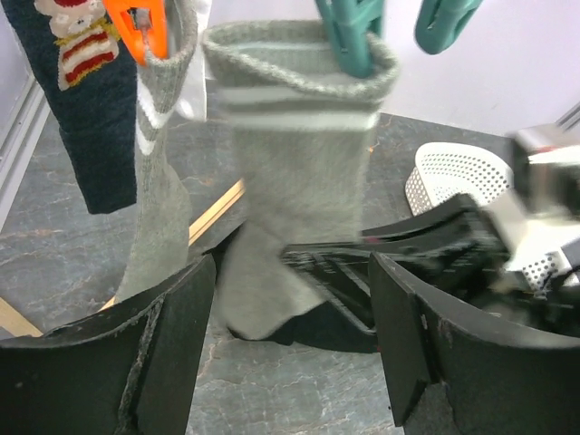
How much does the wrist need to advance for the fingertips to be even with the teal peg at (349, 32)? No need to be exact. ~3 inches
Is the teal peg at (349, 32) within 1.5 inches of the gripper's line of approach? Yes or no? No
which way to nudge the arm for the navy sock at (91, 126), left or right Left
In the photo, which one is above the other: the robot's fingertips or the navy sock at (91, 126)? The navy sock at (91, 126)
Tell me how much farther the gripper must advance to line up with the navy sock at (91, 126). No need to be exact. ~4 inches
